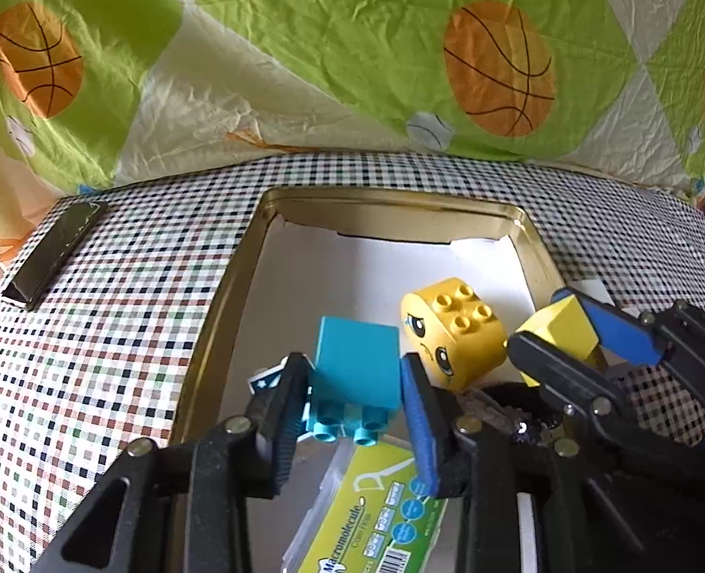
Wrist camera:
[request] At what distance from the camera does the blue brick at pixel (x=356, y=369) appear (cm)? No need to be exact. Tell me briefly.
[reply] The z-distance from the camera to the blue brick at pixel (x=356, y=369) is 11 cm.
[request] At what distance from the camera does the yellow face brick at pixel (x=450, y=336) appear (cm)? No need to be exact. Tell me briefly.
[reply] The z-distance from the camera to the yellow face brick at pixel (x=450, y=336) is 15 cm.
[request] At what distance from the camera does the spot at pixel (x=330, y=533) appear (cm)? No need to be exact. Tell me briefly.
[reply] The z-distance from the camera to the spot at pixel (x=330, y=533) is 10 cm.
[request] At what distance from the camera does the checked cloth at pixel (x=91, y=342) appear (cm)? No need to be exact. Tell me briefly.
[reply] The z-distance from the camera to the checked cloth at pixel (x=91, y=342) is 18 cm.
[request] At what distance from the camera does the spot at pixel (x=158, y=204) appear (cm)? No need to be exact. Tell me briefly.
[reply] The z-distance from the camera to the spot at pixel (x=158, y=204) is 30 cm.
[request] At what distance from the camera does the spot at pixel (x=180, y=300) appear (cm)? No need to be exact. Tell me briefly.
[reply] The z-distance from the camera to the spot at pixel (x=180, y=300) is 22 cm.
